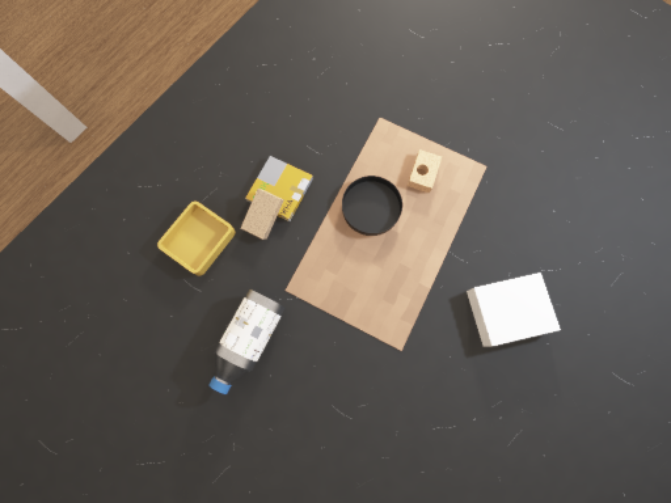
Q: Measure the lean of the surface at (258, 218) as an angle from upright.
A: 71 degrees
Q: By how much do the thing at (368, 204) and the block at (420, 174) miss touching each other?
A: 25 millimetres
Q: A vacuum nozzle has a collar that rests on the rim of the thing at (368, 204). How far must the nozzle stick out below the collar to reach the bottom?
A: 20 millimetres
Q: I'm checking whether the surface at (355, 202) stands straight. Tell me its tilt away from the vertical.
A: 90 degrees
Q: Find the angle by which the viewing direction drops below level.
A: 77 degrees
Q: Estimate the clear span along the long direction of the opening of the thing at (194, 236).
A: 90 millimetres
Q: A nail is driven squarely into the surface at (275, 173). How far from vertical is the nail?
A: 0 degrees
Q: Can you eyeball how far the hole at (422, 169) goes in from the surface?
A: 19 millimetres
